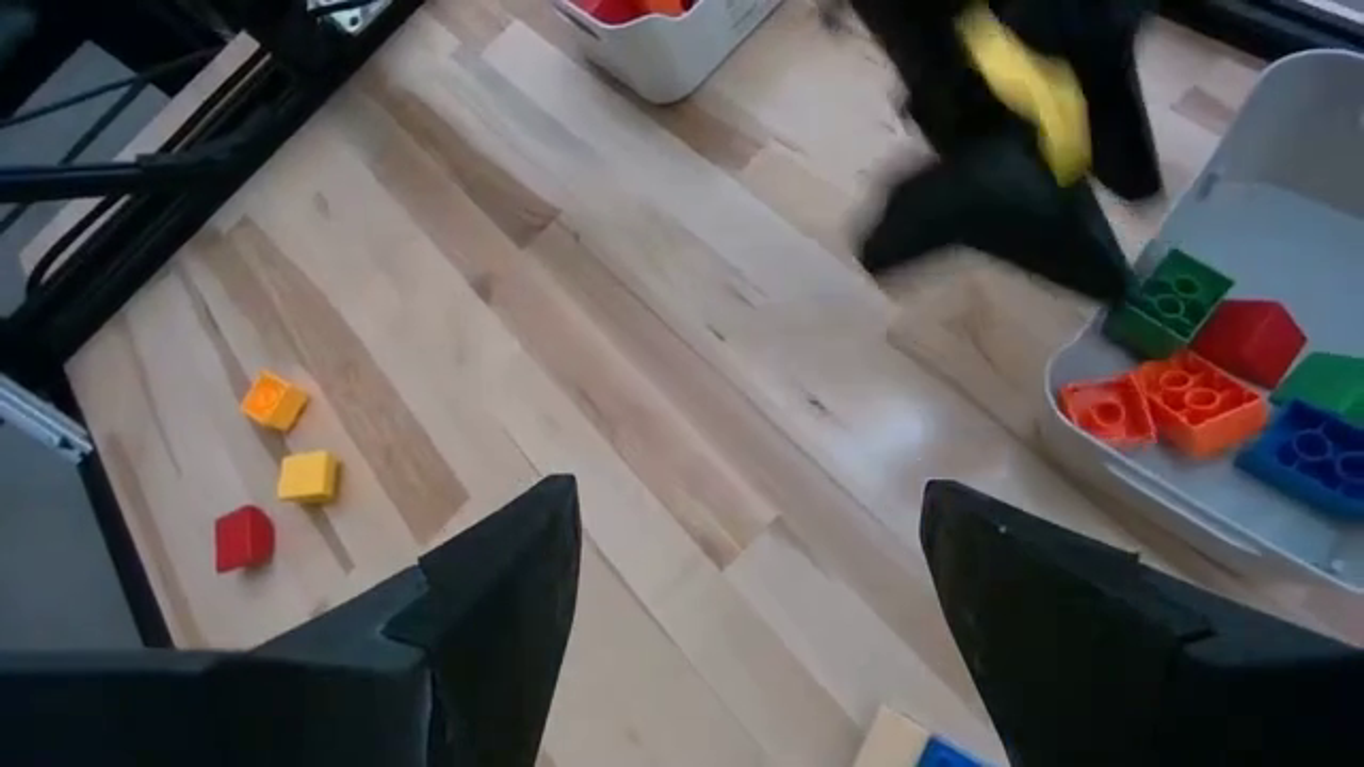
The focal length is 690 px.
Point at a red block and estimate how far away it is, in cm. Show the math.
Position in the image: (1252, 339)
Edges: (1229, 372), (1275, 303)
Span in the image = √((1275 − 1229)² + (372 − 303)²) = 83 px
Physical span ≈ 3.7 cm
Depth = focal length × physical span / span in the image = 690 × 3.7 / 83 = 30.8 cm
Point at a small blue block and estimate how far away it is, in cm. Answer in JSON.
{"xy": [1305, 457], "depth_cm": 28.9}
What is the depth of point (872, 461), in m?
0.368
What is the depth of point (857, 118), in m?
0.440
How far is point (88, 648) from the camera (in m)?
0.486
